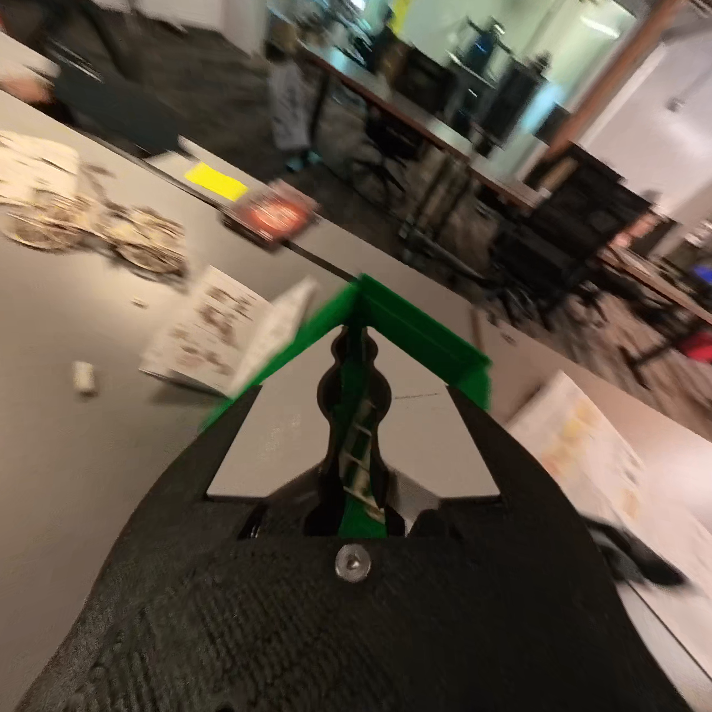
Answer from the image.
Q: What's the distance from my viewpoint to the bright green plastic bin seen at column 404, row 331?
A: 420 mm
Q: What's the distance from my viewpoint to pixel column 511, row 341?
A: 663 mm
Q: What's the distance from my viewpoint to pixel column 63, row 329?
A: 299 mm
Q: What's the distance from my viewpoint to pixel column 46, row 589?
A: 197 mm
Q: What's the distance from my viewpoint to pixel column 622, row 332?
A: 3404 mm
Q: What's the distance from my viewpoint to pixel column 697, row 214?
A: 4984 mm
